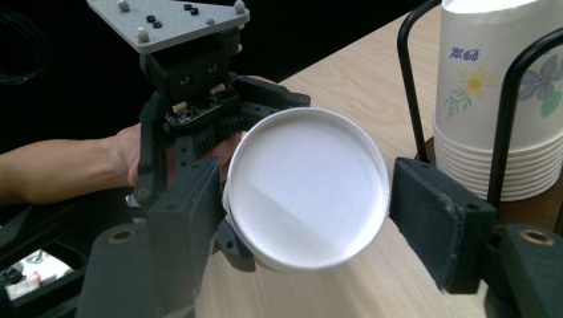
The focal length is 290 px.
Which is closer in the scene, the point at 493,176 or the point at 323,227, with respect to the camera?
the point at 323,227

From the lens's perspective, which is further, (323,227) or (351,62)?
(351,62)

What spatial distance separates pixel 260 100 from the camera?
20.1 centimetres

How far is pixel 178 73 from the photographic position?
6.30 inches

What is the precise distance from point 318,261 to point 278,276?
0.152 metres

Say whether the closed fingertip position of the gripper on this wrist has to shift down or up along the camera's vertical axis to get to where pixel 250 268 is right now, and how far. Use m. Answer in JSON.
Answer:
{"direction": "down", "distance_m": 0.046}

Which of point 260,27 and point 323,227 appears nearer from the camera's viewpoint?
point 323,227

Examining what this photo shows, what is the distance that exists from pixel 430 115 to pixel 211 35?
23.0 cm

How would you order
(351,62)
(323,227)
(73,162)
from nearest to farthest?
1. (323,227)
2. (73,162)
3. (351,62)

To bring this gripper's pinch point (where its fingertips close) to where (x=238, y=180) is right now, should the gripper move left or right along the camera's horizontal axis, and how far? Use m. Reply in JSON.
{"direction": "left", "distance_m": 0.023}

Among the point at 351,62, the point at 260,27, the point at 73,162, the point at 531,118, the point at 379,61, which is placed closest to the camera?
the point at 531,118

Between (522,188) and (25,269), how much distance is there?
2089 millimetres

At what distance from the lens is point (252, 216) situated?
93mm

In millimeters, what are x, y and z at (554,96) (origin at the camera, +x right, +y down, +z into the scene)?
(138, -32, 145)

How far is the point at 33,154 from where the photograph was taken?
324mm

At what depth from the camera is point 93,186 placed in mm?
314

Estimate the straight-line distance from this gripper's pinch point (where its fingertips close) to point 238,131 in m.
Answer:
0.096

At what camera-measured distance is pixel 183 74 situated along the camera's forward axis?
0.163 m

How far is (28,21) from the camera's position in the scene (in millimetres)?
860

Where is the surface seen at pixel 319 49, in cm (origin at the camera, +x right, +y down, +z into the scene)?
(11.5, -32.4, 85.7)

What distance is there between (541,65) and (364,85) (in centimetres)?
25.2

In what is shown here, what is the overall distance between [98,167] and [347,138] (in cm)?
28.8

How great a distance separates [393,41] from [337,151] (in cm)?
40.7

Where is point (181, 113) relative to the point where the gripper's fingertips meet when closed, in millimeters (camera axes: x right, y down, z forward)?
(-70, -34, 65)

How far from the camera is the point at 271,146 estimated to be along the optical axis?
9.7 centimetres

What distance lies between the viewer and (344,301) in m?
0.196

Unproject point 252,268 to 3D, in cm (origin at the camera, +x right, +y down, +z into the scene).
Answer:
(-1.3, 5.3, 13.9)
